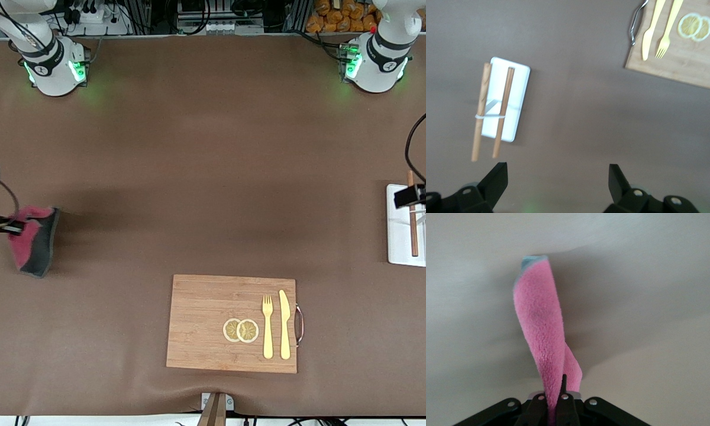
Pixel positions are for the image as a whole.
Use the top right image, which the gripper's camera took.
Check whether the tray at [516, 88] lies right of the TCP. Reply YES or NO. NO.
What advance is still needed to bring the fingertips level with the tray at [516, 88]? Approx. 33.3 cm.
